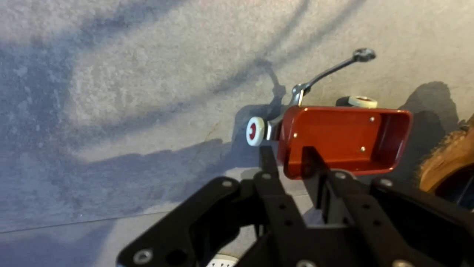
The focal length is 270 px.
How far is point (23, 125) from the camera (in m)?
0.158
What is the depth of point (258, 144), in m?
0.189
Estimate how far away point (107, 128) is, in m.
0.172
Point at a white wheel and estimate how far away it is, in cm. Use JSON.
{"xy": [256, 126], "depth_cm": 18.7}
